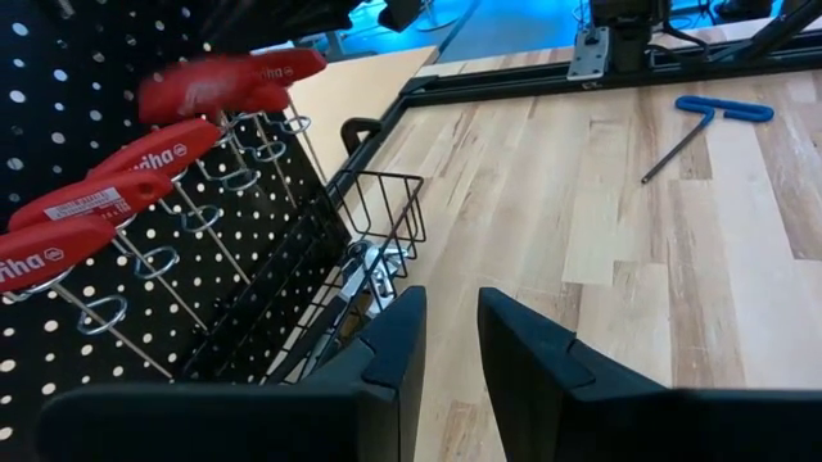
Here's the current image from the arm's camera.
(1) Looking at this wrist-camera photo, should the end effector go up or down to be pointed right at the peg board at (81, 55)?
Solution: Up
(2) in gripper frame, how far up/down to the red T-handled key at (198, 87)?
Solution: 0.054m up
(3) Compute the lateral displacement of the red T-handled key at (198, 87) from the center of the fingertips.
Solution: 0.154m left
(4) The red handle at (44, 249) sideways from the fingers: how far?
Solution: 0.182m left
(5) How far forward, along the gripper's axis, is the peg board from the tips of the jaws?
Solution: 0.172m
